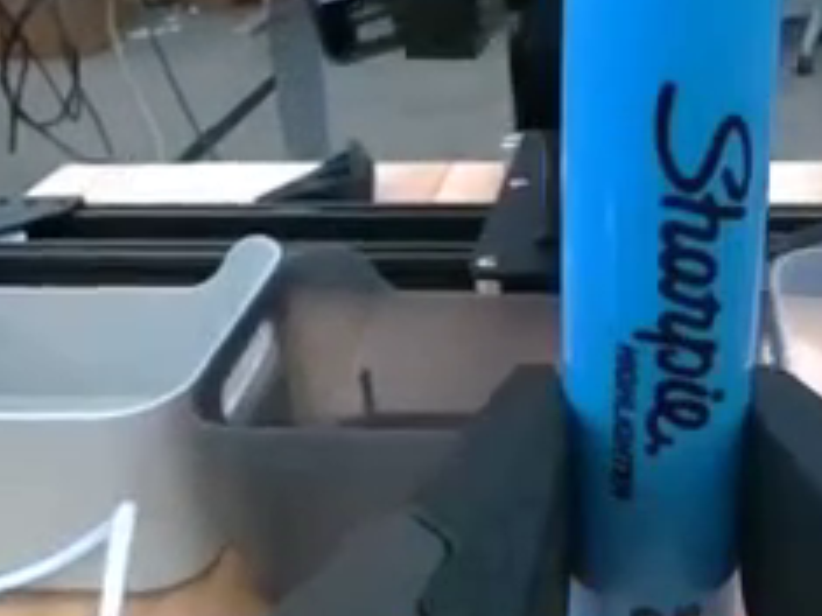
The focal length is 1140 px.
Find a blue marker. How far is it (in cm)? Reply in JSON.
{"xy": [673, 117], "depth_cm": 8.2}
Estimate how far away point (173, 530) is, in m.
0.39
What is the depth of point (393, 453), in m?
0.35
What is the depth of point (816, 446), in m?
0.09
